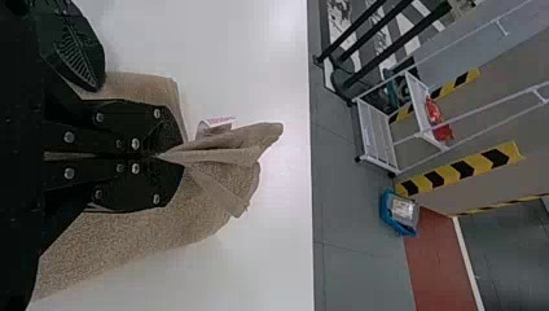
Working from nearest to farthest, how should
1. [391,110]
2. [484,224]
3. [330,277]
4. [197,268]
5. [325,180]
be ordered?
[197,268], [330,277], [325,180], [391,110], [484,224]

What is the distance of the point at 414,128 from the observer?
7.153 ft

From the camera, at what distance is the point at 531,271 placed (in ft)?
10.631

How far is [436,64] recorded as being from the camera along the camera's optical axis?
219.5 centimetres

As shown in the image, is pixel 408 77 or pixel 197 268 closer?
pixel 197 268

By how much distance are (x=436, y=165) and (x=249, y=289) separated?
1956 mm

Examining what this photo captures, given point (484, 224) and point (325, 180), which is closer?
point (325, 180)

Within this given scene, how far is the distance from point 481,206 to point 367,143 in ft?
3.654

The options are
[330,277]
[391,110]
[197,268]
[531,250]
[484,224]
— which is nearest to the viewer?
[197,268]

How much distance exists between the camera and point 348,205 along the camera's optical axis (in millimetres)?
1799

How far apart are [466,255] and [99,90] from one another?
3033mm

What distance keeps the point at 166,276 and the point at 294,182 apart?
0.232 m

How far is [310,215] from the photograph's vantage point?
445mm

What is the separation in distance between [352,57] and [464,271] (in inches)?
83.13

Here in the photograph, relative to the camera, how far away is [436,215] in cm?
244.6

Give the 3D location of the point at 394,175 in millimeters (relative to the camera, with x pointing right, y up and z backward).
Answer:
(902, -166, -2189)

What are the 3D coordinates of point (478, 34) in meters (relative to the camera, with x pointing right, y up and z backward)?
(1.414, 0.849, -1.970)

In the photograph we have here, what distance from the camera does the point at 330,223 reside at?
1.641 metres

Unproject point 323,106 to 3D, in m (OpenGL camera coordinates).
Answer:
(0.328, 0.350, -2.081)

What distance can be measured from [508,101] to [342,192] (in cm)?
114.1

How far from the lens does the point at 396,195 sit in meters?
2.042

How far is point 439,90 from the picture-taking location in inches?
83.08
